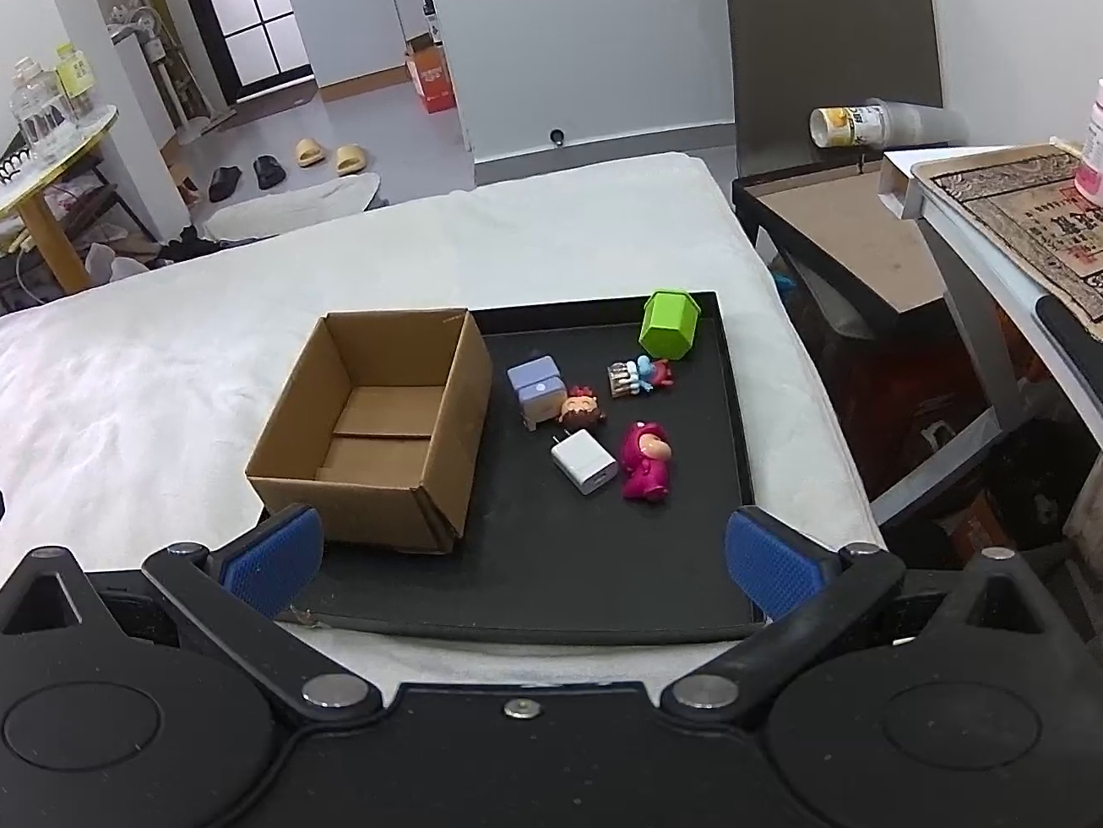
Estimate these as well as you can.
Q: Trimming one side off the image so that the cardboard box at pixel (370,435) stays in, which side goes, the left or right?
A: right
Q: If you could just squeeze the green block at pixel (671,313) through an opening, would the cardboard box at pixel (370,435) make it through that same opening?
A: no
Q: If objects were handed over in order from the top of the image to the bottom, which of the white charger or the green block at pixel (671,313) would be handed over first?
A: the green block
